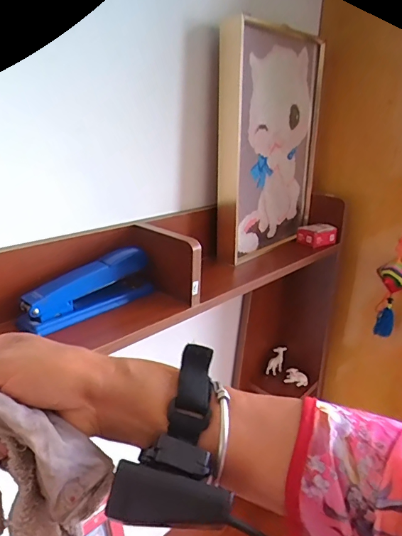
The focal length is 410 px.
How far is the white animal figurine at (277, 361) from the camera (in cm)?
82.7
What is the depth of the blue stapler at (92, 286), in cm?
44.5
